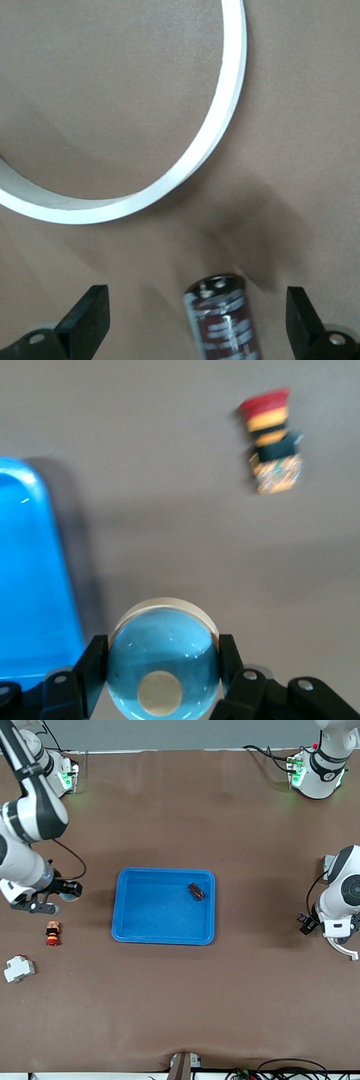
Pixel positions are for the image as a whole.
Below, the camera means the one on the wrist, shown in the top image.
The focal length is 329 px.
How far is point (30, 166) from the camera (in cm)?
17.7
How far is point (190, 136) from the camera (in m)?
0.161
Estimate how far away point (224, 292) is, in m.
0.149
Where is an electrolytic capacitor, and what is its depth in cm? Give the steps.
Pixel: (226, 330)
Endpoints: (195, 338), (252, 324)
Size in pixels = √((252 - 195)² + (338 - 324)²) = 59 px
Physical size ≈ 2.7 cm
Distance from the camera = focal length × physical size / size in pixels = 329 × 2.7 / 59 = 15.1 cm
